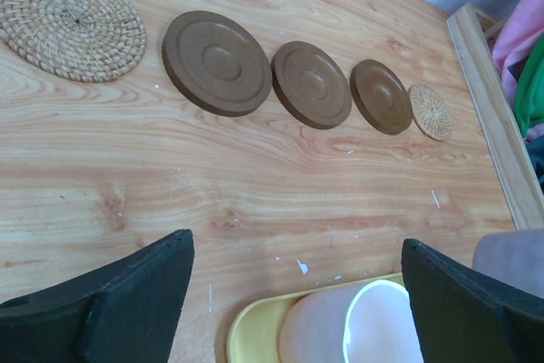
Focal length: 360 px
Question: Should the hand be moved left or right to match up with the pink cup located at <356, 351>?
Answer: Right.

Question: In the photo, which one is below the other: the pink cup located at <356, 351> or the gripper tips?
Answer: The pink cup located at <356, 351>.

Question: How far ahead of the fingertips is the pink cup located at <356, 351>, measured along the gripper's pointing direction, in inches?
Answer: 0.7 inches.

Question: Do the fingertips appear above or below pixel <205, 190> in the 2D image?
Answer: Below.

